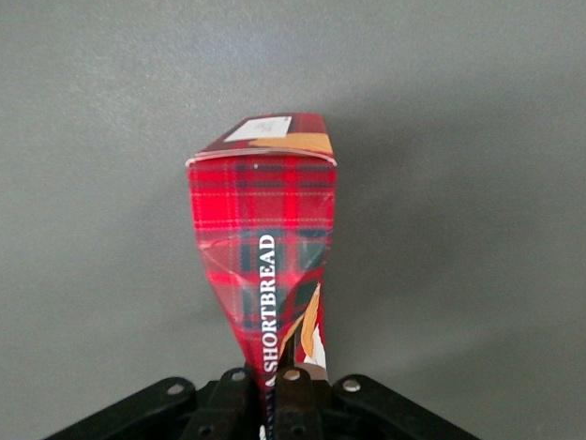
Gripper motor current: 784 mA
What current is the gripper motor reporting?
The gripper motor is reporting 784 mA.
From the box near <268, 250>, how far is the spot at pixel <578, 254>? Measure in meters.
0.207
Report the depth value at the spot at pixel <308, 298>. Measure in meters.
0.117
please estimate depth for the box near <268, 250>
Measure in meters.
0.110
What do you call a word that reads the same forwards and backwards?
A palindrome
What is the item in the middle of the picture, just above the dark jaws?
It is a box of shortbread.
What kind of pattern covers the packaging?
Red and dark tartan plaid
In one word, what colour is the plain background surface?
Grey
